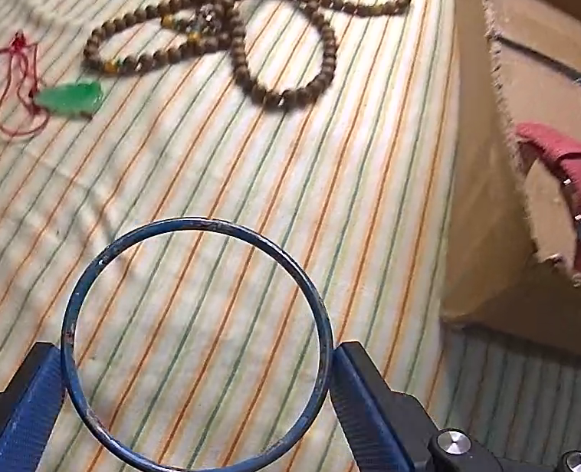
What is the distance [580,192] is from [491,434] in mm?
87

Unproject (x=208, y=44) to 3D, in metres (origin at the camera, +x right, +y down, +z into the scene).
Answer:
(-0.035, -0.088, 0.201)

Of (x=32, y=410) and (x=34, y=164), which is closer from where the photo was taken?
(x=32, y=410)

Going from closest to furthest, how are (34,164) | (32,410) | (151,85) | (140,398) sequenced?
(32,410), (140,398), (34,164), (151,85)

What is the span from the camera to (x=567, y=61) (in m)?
0.23

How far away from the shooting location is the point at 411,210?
0.587ft

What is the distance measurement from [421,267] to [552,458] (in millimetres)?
93

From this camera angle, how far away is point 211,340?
0.484ft

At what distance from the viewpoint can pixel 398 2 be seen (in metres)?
0.23

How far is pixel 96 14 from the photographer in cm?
20.7

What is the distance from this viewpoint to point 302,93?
0.19 meters

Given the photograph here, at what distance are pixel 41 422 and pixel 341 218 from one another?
0.12 metres

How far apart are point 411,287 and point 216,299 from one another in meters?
0.07

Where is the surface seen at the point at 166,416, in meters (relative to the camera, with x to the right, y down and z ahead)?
(-0.037, 0.056, 0.135)

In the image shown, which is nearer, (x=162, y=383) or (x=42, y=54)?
(x=162, y=383)

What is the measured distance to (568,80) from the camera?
0.747 ft

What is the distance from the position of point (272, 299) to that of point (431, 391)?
0.06 m

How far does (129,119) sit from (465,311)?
14.5 centimetres

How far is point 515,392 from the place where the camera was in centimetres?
15.4

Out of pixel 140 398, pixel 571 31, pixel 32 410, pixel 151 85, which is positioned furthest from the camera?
pixel 571 31

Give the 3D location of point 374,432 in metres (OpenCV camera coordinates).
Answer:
(0.018, 0.038, 0.087)

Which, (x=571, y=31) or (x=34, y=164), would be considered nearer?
(x=34, y=164)

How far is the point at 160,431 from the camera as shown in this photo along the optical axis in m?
0.13
